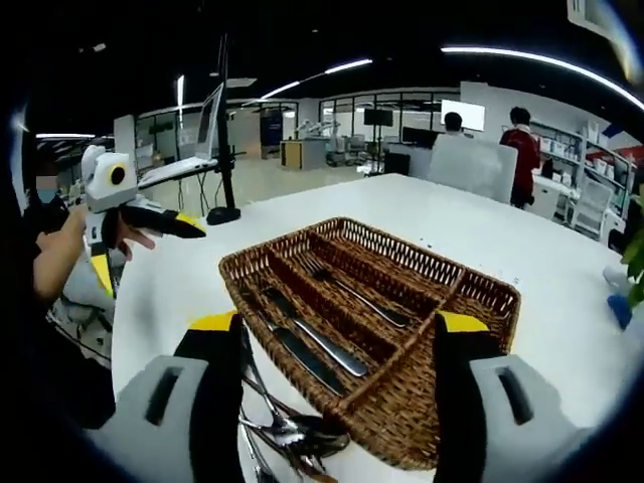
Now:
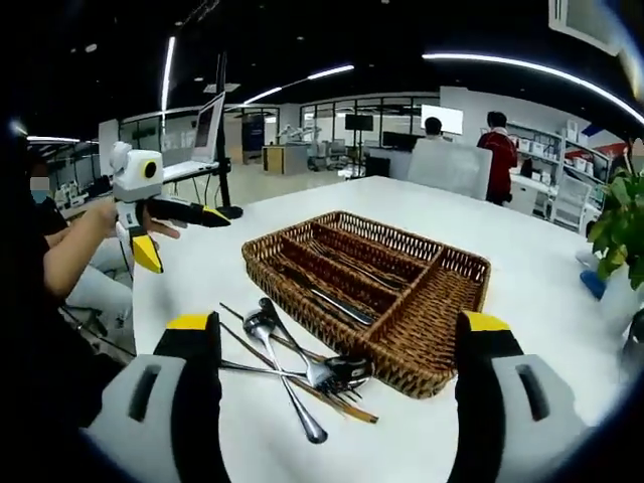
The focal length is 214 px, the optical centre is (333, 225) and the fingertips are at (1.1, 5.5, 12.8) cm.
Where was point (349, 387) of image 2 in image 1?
[315, 455]
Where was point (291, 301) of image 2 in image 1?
[260, 340]
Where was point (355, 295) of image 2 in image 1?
[346, 333]
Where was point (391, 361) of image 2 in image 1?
[369, 442]
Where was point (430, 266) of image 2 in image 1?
[446, 299]
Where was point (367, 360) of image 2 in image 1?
[339, 435]
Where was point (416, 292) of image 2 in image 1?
[424, 333]
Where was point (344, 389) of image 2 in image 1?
[308, 458]
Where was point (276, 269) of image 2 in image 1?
[259, 288]
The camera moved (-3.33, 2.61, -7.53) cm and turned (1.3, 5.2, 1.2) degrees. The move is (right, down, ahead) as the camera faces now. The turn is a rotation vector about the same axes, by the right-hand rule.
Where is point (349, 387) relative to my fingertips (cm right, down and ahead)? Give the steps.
Match in image 1: (315, 455)
Lens distortion: too large to triangulate
Depth ≈ 15.4 cm
Right of the camera ≈ 1.4 cm
Down from the camera ≈ 14.9 cm
From the fingertips = (right, down, depth) − fingertips = (1.4, 14.9, 15.4) − (1.1, 5.5, 12.8) = (0.3, 9.4, 2.6) cm
Is that point where the fingertips would close? no
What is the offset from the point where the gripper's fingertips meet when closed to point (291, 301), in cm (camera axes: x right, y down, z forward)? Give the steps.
Match in image 1: (260, 340)
Lens distortion: too large to triangulate
Depth ≈ 25.2 cm
Right of the camera ≈ -5.3 cm
Down from the camera ≈ 9.6 cm
From the fingertips = (right, down, depth) − fingertips = (-5.3, 9.6, 25.2) − (1.1, 5.5, 12.8) = (-6.4, 4.1, 12.4) cm
Is that point where the fingertips would close? no
